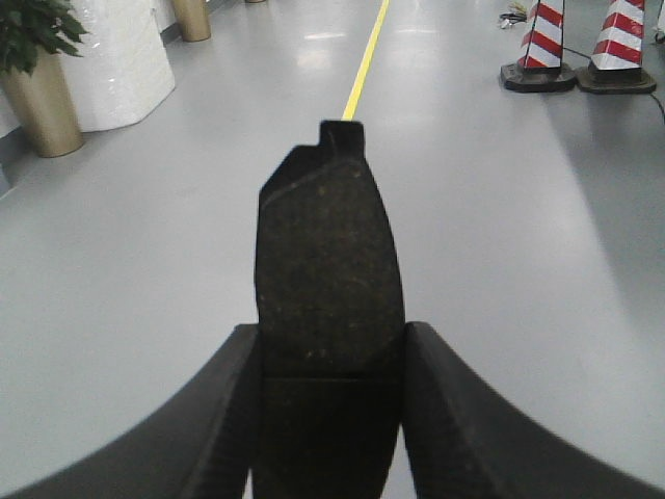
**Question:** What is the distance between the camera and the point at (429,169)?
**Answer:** Approximately 223.2 cm.

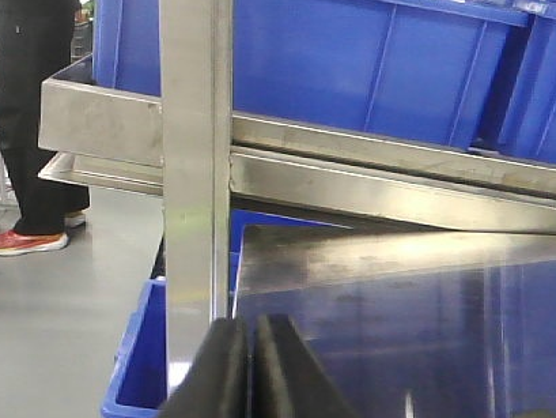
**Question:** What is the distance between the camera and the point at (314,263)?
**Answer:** Approximately 58.0 cm.

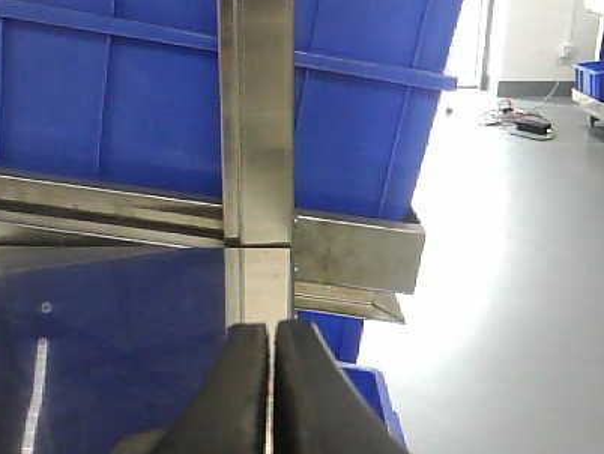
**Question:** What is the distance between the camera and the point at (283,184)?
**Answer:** Approximately 64.7 cm.

